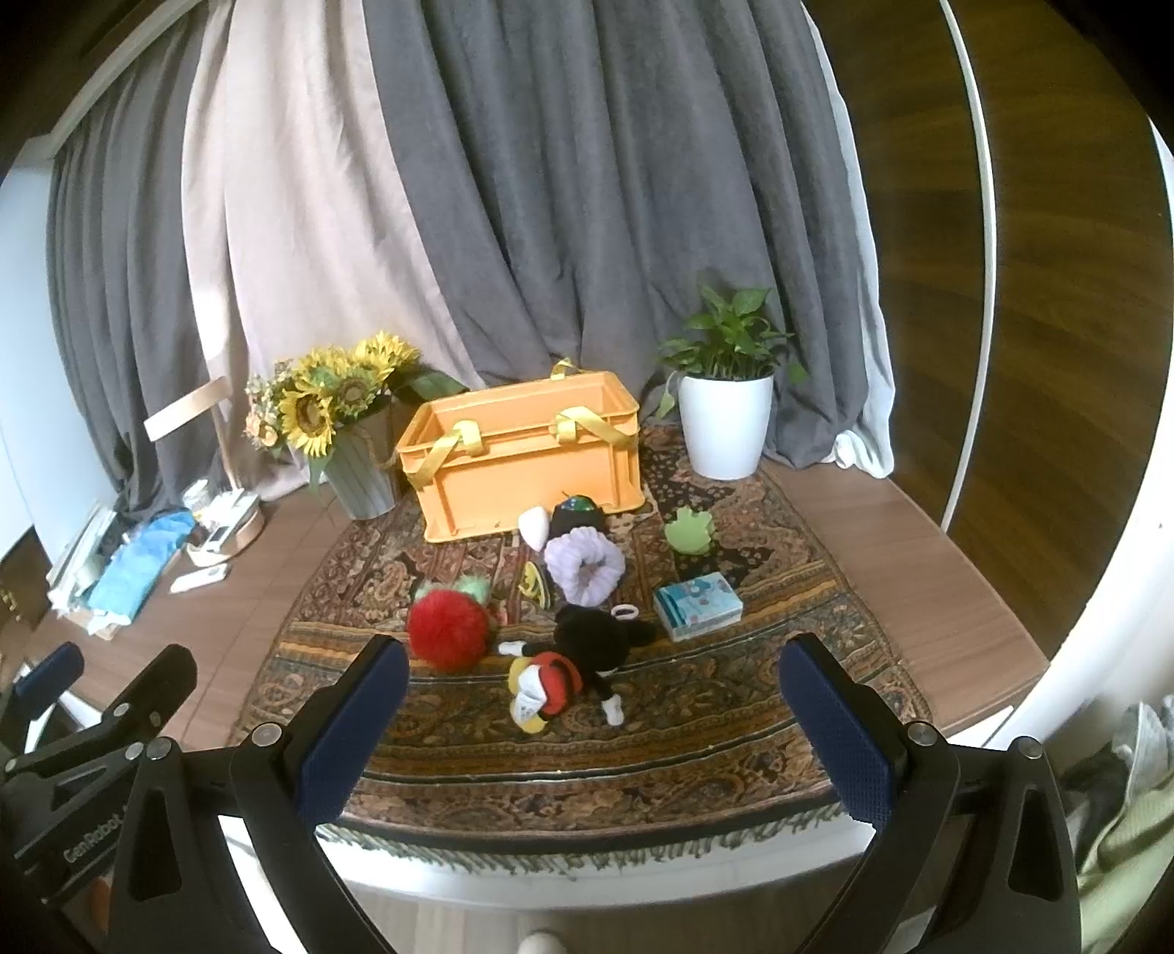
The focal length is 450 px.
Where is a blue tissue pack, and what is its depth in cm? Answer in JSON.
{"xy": [698, 606], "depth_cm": 39.9}
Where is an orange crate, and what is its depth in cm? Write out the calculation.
Position in the image: (525, 459)
Edges: (406, 477), (638, 435)
Apparent span = √((638 - 406)² + (477 - 435)²) = 236 px
Physical span ≈ 28.2 cm
Depth = focal length · physical span / apparent span = 450 · 28.2 / 236 = 53.8 cm
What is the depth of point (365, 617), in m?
0.463
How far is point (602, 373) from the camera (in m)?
0.666
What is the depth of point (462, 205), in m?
0.539
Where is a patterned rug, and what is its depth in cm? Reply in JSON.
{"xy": [698, 705], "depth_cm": 33.8}
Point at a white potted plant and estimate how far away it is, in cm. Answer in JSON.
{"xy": [727, 412], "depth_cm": 57.5}
